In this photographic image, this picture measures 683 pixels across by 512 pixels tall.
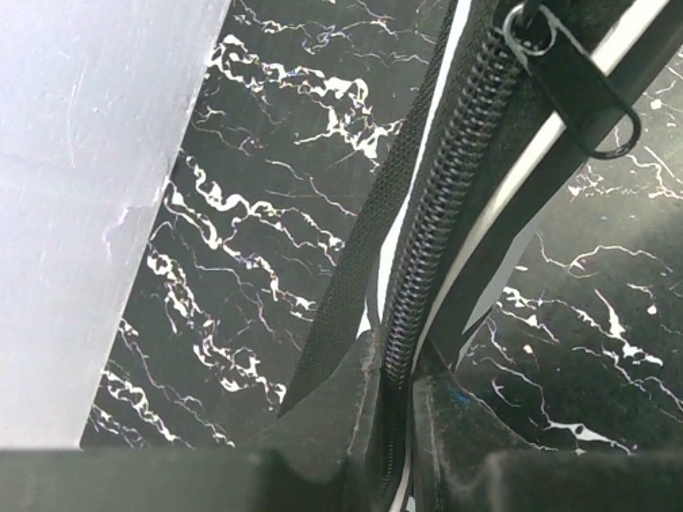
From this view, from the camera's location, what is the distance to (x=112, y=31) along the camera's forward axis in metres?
0.58

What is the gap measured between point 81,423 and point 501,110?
0.79m

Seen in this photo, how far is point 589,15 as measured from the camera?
0.270 ft

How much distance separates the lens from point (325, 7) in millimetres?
552

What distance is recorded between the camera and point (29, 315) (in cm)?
64.9

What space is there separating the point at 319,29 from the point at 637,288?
0.37m

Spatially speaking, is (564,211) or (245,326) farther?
(245,326)

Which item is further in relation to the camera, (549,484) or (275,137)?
(275,137)

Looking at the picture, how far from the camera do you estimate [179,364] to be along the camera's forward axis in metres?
0.65

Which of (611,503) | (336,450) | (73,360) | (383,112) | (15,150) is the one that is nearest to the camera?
(611,503)

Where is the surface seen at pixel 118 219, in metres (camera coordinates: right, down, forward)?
(-0.239, -0.039, 0.667)

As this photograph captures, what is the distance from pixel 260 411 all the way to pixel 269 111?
0.959 feet

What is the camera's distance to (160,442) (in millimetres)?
665

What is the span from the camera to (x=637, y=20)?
0.277ft

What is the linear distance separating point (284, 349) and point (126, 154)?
0.884ft

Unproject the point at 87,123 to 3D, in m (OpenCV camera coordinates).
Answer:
(-0.244, -0.128, 0.601)

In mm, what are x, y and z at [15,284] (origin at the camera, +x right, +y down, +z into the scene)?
(-325, 29, 624)

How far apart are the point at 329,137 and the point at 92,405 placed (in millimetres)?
465

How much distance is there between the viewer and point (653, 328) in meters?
0.36

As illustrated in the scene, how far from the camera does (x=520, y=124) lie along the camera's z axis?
89 millimetres

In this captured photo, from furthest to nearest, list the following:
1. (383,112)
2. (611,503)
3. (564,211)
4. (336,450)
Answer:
(383,112)
(564,211)
(336,450)
(611,503)

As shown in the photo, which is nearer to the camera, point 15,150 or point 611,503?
point 611,503
